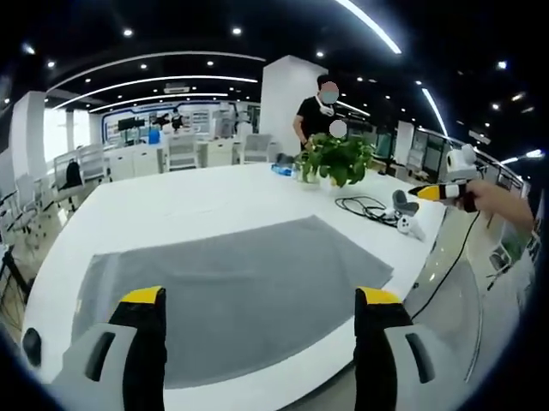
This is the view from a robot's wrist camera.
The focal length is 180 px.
<question>Now determine: the flat grey terry-cloth towel at x=232, y=292 or the white glossy counter at x=197, y=201, which is farther from the camera?</question>
<answer>white glossy counter</answer>
<question>How much distance separates the camera from pixel x=374, y=191, in cm? Round it. Number only.</question>
<answer>97</answer>
<question>Distance of pixel x=420, y=192 from the lens, in cm? Round it. Number only.</question>
<answer>24</answer>
<question>The white glossy counter at x=197, y=201 and the flat grey terry-cloth towel at x=232, y=292: distance, in cm? Round it. Number only.</question>
<answer>44</answer>
<question>Does the camera see pixel x=251, y=96 from a shorter distance than pixel x=133, y=171? Write 1 for yes and 0 for no.</question>
<answer>0</answer>
<question>Which of the two, pixel x=406, y=249 or pixel x=278, y=357, is further from the camera?</question>
<answer>pixel x=406, y=249</answer>
<question>Camera distance of pixel x=294, y=92, in cm? Round it. Number only.</question>
<answer>302</answer>
